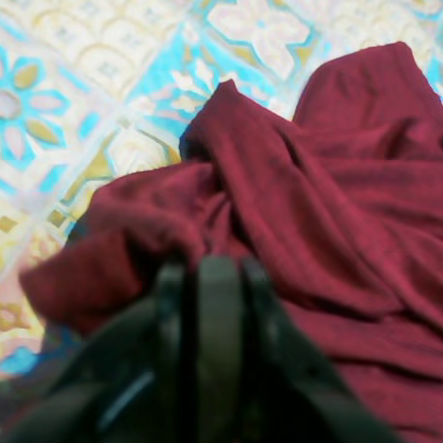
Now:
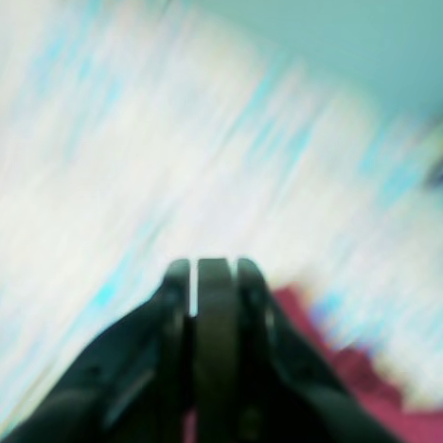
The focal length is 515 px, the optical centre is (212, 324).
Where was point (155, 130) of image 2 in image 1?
out of view
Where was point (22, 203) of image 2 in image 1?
out of view
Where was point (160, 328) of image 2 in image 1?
on the gripper
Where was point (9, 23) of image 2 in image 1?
out of view
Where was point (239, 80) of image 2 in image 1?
out of view
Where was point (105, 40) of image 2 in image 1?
out of view
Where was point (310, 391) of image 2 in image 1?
on the gripper
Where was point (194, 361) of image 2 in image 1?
on the gripper
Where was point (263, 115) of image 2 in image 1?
out of view
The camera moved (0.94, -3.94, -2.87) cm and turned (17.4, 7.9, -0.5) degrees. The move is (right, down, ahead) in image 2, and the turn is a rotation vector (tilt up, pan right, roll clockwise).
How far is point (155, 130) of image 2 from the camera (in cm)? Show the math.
In image 1: out of view, so can't triangulate
Estimated depth ≈ 49.8 cm
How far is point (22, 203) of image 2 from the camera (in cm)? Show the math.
In image 1: out of view, so can't triangulate
Estimated depth ≈ 36.9 cm
